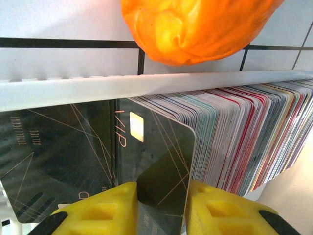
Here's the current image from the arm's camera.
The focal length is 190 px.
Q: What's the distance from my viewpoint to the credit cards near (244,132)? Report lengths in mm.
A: It's roughly 100 mm from the lens.
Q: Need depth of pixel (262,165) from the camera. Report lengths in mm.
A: Maybe 139 mm.
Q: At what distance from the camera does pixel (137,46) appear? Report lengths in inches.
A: 4.2 in, roughly.
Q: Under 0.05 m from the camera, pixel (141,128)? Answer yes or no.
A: No
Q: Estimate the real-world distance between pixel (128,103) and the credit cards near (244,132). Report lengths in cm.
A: They're about 6.3 cm apart.
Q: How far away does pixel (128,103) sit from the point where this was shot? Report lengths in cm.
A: The camera is 7.6 cm from pixel (128,103).
